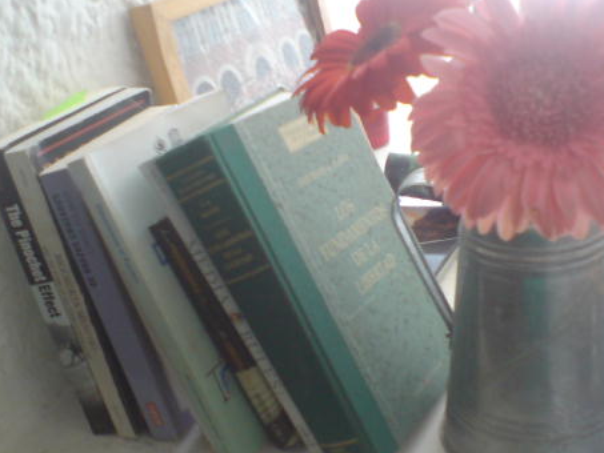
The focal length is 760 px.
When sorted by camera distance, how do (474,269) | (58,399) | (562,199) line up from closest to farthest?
(562,199) < (474,269) < (58,399)

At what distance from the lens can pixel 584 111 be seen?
336 millimetres

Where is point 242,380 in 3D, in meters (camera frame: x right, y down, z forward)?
(-0.04, 0.11, 0.53)

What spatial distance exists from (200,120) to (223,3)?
267 millimetres

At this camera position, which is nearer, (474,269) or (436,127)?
(436,127)

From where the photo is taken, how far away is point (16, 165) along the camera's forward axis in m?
0.51

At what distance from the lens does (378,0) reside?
1.26ft

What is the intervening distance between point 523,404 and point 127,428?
0.30 meters

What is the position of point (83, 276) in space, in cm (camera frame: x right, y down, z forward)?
(-15, 3, 53)

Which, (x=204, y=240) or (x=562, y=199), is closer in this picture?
(x=562, y=199)

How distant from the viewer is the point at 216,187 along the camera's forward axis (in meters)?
0.46

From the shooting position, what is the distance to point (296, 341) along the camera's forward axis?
1.57ft

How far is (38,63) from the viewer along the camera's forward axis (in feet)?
1.99

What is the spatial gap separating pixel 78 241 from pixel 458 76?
294 millimetres

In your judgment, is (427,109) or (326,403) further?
(326,403)

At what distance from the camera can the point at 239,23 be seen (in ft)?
2.70

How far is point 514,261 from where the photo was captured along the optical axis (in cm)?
41

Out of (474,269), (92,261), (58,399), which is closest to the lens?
(474,269)

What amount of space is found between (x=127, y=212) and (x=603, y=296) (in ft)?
0.98

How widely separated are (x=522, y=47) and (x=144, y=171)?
243mm

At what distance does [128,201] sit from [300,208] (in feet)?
0.37

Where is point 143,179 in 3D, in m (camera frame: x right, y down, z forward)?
(-0.11, -0.03, 0.51)

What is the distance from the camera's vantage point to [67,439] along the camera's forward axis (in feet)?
1.95
